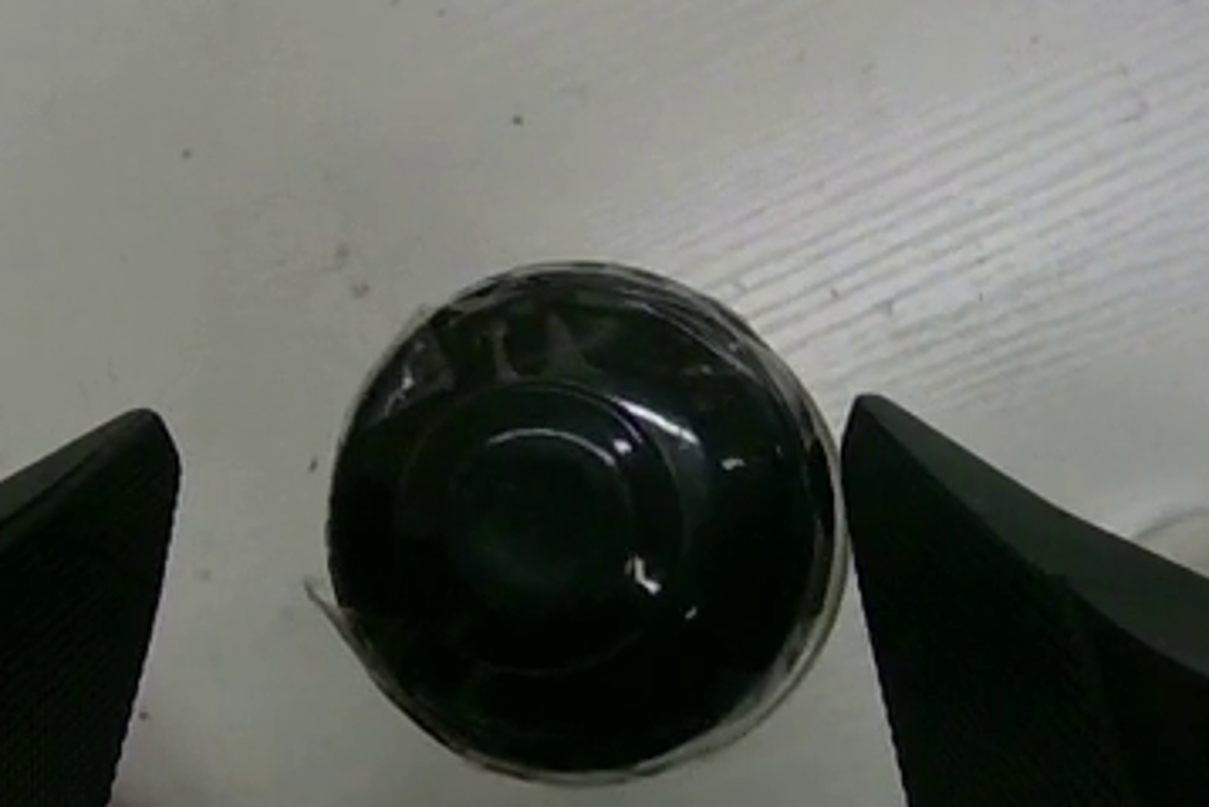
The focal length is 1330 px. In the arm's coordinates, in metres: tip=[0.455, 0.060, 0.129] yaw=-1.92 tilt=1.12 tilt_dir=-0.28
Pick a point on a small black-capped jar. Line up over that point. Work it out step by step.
Small black-capped jar: at (585, 535)
Going straight down, the gripper lands at: (505, 433)
Error right in the image: about 0.010 m
Error up in the image: about -0.012 m
Image right, in the arm's axes = (cos(yaw), sin(yaw)) = (cos(-1.92), sin(-1.92)) = (-0.342, -0.940)
Image up, in the arm's axes = (-sin(yaw), cos(yaw)) = (0.940, -0.342)
Move = error right * image right + error up * image up = 0.010 * (-0.342, -0.940) + (-0.012) * (0.940, -0.342) = (-0.015, -0.005) m
Target = tip + move = (0.455, 0.060) + (-0.015, -0.005) = (0.440, 0.055) m
Length of the move = sqrt((-0.015)^2 + (-0.005)^2) = 0.016 m
Lined up to begin with (within 0.02 m)? 0.016 < 0.02, so yes
